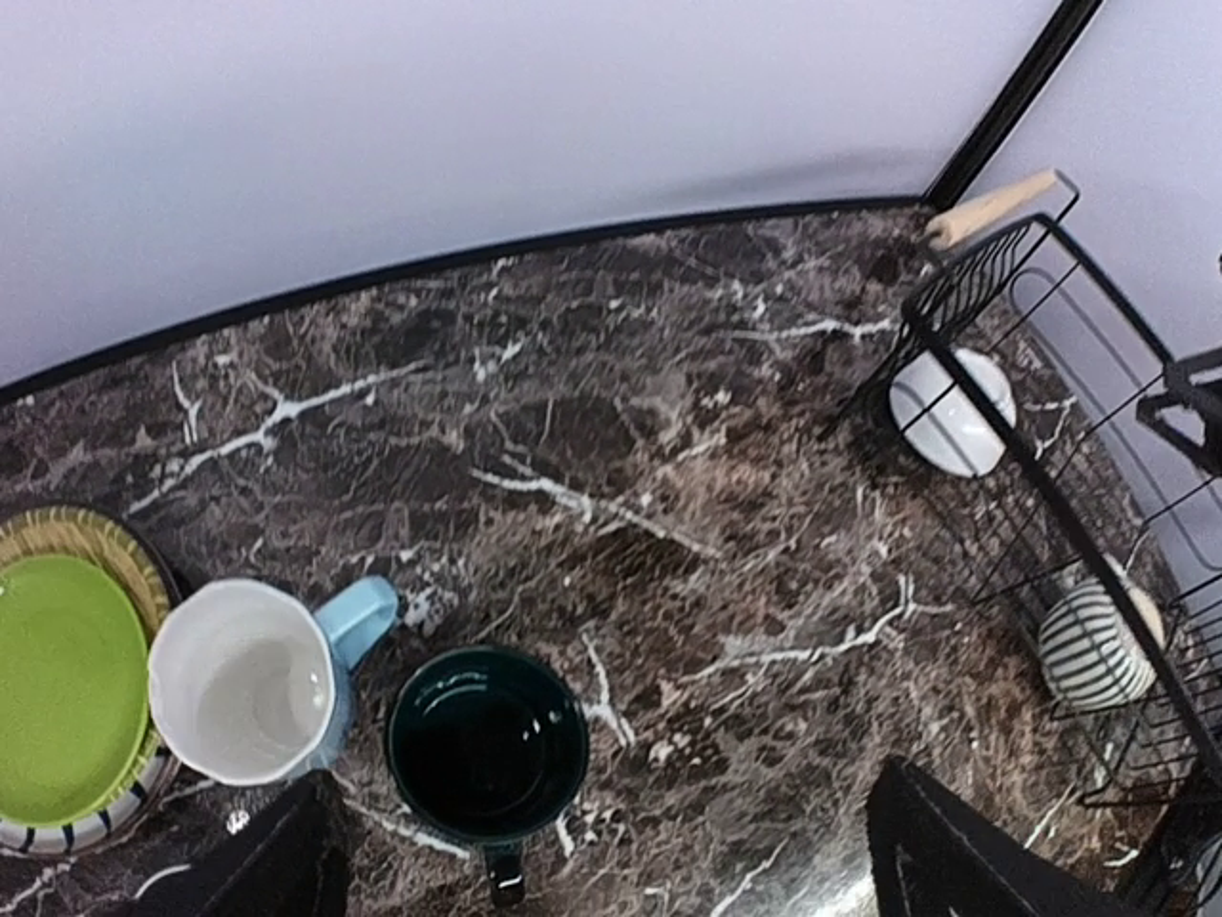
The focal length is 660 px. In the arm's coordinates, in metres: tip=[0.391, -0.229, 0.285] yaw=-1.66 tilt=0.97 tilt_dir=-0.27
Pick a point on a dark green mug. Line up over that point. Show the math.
Dark green mug: pixel (485, 726)
Where the gripper would land: (490, 806)
Error right in the image ≈ -0.003 m
Error up in the image ≈ 0.044 m
Image right, in the arm's axes = (cos(yaw), sin(yaw)) = (cos(-1.66), sin(-1.66)) = (-0.089, -0.996)
Image up, in the arm's axes = (-sin(yaw), cos(yaw)) = (0.996, -0.089)
Move = error right × image right + error up × image up = -0.003 × (-0.089, -0.996) + 0.044 × (0.996, -0.089) = (0.044, -0.001) m
Goal = tip + move = (0.391, -0.229) + (0.044, -0.001) = (0.435, -0.230) m
Distance to move = √(0.044² + (-0.001)²) = 0.044 m
Lined up to begin with (within 0.02 m)? 0.044 ≥ 0.02, so no
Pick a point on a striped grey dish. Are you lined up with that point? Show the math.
Striped grey dish: pixel (1096, 667)
Where the gripper would land: (490, 806)
Error right in the image ≈ 0.397 m
Error up in the image ≈ 0.046 m
Image right, in the arm's axes = (cos(yaw), sin(yaw)) = (cos(-1.66), sin(-1.66)) = (-0.089, -0.996)
Image up, in the arm's axes = (-sin(yaw), cos(yaw)) = (0.996, -0.089)
Move = error right × image right + error up × image up = 0.397 × (-0.089, -0.996) + 0.046 × (0.996, -0.089) = (0.010, -0.400) m
Goal = tip + move = (0.391, -0.229) + (0.010, -0.400) = (0.401, -0.629) m
Distance to move = √(0.010² + (-0.400)²) = 0.400 m
Lined up (within 0.02 m)? 0.400 ≥ 0.02, so no
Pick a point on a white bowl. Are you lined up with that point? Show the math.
White bowl: pixel (951, 438)
Where the gripper would land: (490, 806)
Error right in the image ≈ 0.315 m
Error up in the image ≈ 0.229 m
Image right, in the arm's axes = (cos(yaw), sin(yaw)) = (cos(-1.66), sin(-1.66)) = (-0.089, -0.996)
Image up, in the arm's axes = (-sin(yaw), cos(yaw)) = (0.996, -0.089)
Move = error right × image right + error up × image up = 0.315 × (-0.089, -0.996) + 0.229 × (0.996, -0.089) = (0.200, -0.334) m
Goal = tip + move = (0.391, -0.229) + (0.200, -0.334) = (0.591, -0.563) m
Distance to move = √(0.200² + (-0.334)²) = 0.389 m
Lined up (within 0.02 m)? 0.389 ≥ 0.02, so no
